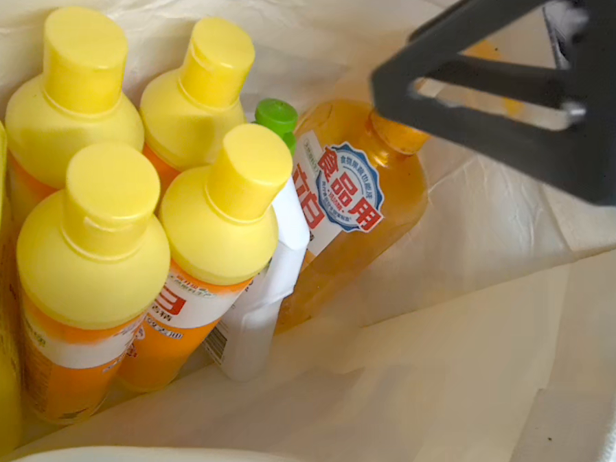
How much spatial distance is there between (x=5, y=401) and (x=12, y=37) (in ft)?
0.441

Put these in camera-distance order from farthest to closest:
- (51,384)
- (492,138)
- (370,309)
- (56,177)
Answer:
(370,309) > (51,384) > (56,177) > (492,138)

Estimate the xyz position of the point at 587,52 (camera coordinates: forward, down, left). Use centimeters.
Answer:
(12.2, -4.2, -7.1)

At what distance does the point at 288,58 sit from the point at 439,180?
0.121 m

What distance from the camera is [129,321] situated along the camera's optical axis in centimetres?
17.4

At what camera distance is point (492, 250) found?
0.285m

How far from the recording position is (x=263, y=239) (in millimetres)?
196

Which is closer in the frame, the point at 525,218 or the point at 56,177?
the point at 56,177

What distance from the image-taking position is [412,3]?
236 mm

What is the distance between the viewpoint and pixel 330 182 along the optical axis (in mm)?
283

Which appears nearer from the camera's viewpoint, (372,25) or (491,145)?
(491,145)

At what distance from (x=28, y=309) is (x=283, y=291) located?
0.145 meters

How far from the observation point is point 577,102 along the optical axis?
130 mm

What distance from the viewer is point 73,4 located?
169 mm

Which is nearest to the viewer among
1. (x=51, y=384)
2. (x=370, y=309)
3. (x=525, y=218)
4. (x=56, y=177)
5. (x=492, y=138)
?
(x=492, y=138)

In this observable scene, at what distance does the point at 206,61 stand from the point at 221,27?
2.0 centimetres

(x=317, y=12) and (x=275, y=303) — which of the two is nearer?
(x=317, y=12)

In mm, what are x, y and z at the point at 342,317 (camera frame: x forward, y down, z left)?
(397, 70, -28)

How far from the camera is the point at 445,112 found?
0.499 feet

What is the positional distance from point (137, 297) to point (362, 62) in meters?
0.178

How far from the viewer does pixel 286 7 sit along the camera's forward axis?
22.3cm

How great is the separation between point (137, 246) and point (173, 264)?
0.127 feet

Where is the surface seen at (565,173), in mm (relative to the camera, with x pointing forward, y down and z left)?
(136, -15, -73)
